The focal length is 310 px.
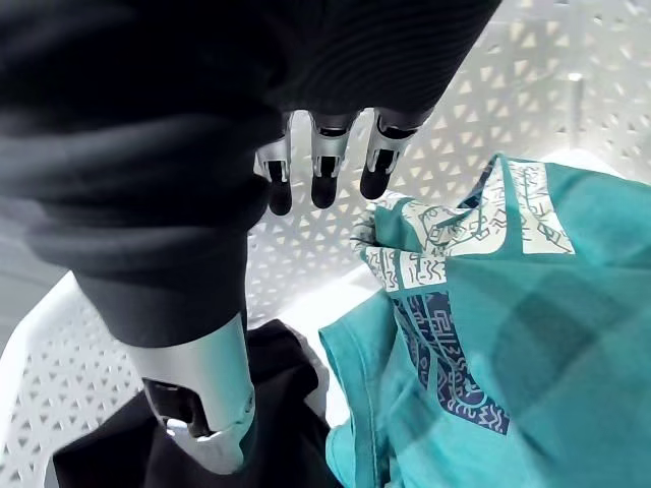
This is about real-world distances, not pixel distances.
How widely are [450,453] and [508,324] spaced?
6.7 centimetres

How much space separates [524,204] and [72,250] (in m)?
0.20

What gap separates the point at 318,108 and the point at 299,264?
7.48 inches

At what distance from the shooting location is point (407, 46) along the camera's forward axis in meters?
0.06

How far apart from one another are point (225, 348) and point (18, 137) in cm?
4.9

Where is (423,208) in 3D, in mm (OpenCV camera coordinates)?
(67, -29, 194)

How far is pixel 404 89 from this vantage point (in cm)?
7.4

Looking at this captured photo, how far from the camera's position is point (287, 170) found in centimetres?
13.7

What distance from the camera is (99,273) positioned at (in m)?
0.05

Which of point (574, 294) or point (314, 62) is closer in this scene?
point (314, 62)

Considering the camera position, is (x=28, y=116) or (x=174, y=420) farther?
(x=174, y=420)

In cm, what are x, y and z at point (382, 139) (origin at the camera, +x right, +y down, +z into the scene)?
(2.6, -4.5, 12.0)

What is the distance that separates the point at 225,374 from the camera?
2.73 inches

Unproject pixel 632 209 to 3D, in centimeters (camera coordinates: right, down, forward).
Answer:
(14.3, -2.1, 13.7)

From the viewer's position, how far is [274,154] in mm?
124

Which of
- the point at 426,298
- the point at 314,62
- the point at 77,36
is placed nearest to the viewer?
the point at 77,36

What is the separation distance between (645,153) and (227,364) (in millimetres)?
251

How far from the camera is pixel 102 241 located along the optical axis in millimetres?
48

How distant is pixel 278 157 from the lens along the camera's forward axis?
127 mm

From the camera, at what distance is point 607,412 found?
11.6 centimetres

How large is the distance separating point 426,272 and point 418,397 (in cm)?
6.6

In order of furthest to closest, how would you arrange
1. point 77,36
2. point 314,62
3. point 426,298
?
point 426,298 → point 314,62 → point 77,36

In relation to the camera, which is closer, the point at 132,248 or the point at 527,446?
the point at 132,248
